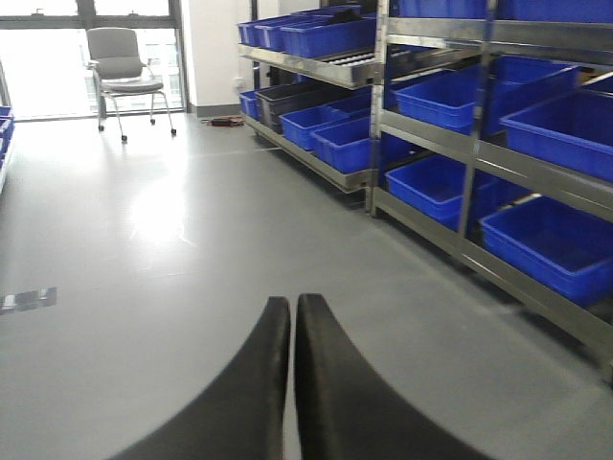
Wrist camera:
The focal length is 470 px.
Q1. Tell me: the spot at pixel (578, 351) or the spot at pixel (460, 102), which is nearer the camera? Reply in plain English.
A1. In this photo, of the spot at pixel (578, 351) and the spot at pixel (460, 102), the one closer to the camera is the spot at pixel (578, 351).

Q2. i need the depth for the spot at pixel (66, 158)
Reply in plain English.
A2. Along the camera's viewing axis, the spot at pixel (66, 158) is 3.56 m out.

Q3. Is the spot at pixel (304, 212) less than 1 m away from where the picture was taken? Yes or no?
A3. no

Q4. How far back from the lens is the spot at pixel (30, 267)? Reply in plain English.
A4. From the look of it, the spot at pixel (30, 267) is 2.05 m from the camera.

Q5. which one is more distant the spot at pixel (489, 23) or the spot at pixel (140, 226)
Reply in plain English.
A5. When the spot at pixel (489, 23) and the spot at pixel (140, 226) are compared by camera distance, the farther is the spot at pixel (140, 226).

